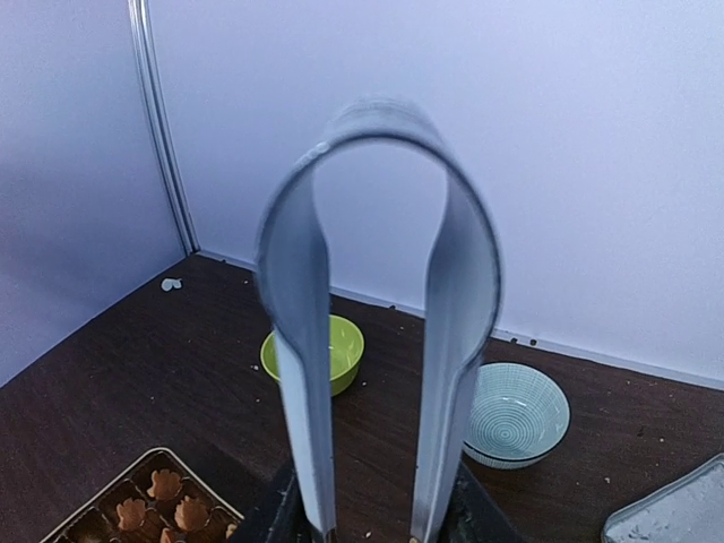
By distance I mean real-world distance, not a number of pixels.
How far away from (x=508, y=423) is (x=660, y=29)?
1.349ft

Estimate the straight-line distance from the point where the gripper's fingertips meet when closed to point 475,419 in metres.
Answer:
0.281

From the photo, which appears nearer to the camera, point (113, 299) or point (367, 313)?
point (367, 313)

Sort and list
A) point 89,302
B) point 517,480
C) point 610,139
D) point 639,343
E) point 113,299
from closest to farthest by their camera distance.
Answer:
point 517,480
point 610,139
point 639,343
point 89,302
point 113,299

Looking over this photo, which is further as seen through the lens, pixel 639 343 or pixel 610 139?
pixel 639 343

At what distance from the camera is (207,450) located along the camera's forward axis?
346mm

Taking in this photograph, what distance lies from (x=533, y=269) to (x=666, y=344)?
8.11 inches

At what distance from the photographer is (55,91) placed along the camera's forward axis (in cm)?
45.2

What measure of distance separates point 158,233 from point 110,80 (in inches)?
12.95

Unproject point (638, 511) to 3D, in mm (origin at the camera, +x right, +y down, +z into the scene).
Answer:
(241, 216, 234)

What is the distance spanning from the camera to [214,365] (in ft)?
1.500

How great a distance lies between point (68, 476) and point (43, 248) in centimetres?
40.6

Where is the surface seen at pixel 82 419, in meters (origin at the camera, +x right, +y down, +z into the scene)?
(-0.365, 0.192, 0.370)

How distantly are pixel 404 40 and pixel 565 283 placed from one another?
0.337 meters

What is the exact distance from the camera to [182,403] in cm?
40.2

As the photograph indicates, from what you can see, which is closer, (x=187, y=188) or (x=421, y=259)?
(x=421, y=259)

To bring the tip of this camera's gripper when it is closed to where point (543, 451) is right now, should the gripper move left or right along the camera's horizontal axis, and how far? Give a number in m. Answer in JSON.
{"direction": "right", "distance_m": 0.140}

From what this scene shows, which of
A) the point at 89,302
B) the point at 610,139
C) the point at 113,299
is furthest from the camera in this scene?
the point at 113,299

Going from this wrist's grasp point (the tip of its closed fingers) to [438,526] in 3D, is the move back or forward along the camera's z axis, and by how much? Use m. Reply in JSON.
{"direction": "back", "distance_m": 0.024}

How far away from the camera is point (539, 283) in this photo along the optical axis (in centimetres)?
43.4

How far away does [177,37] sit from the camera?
53.8cm

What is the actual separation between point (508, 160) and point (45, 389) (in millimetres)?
695

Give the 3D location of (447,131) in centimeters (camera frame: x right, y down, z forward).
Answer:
(9.0, -15.4, 40.9)

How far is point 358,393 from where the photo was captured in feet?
1.348

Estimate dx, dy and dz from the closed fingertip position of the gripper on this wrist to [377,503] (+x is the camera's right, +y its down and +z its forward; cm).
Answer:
(0.7, 15.1, 20.1)

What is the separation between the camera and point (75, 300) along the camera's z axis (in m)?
0.568

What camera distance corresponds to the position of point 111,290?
2.093ft
